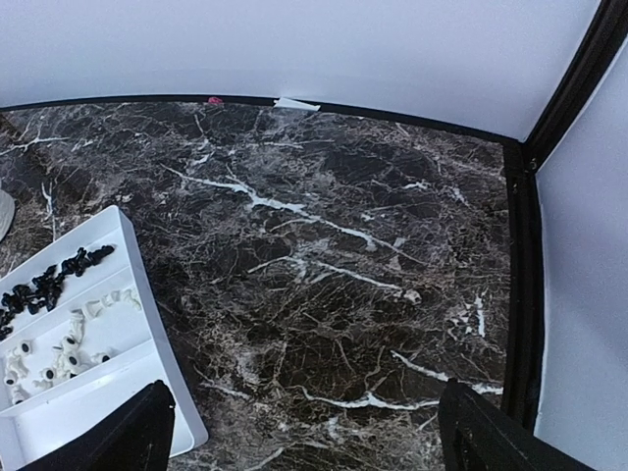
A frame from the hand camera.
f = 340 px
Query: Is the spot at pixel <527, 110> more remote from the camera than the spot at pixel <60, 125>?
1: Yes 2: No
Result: 2
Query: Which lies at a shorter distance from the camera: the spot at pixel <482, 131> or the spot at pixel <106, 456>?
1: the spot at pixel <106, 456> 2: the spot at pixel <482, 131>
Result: 1
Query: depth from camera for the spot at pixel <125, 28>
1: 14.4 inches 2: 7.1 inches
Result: 1
